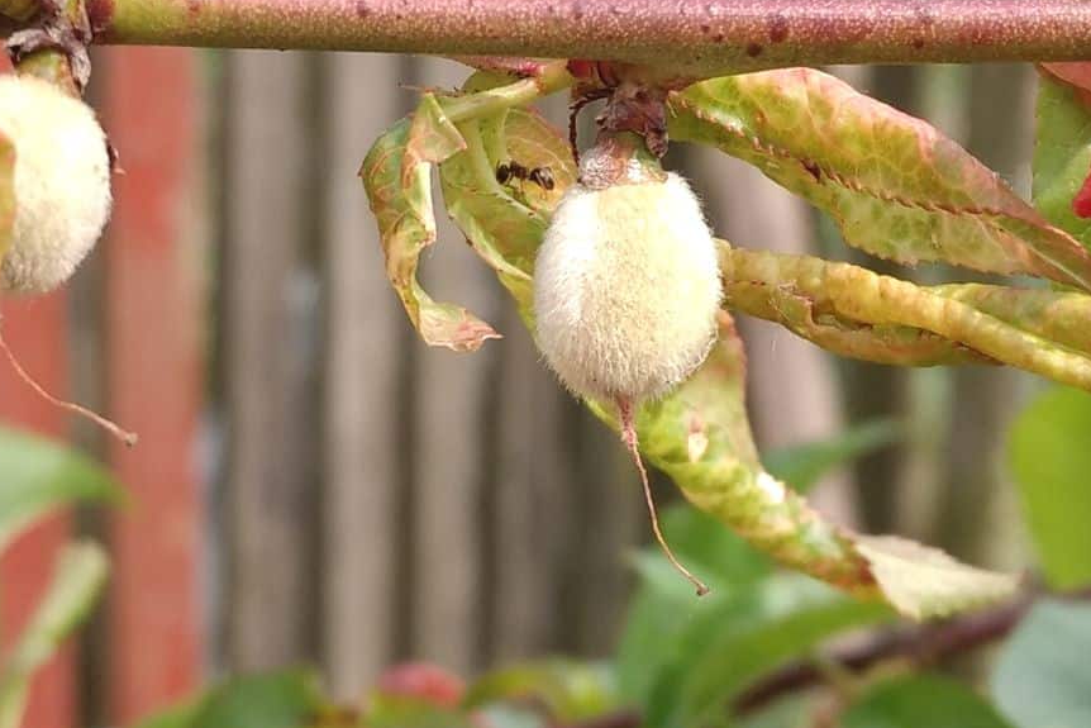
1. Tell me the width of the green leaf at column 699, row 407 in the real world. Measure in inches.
My estimate is 0.4 inches.
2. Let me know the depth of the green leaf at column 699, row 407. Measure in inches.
Looks like 9.1 inches.
